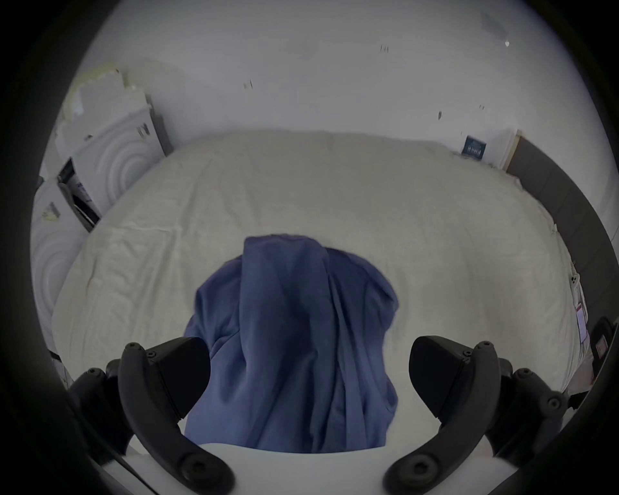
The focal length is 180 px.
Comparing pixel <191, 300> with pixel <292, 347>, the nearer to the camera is pixel <292, 347>.
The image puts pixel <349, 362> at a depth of 165mm.
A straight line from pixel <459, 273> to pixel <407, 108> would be 860mm long.
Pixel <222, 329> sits 182mm from the camera.
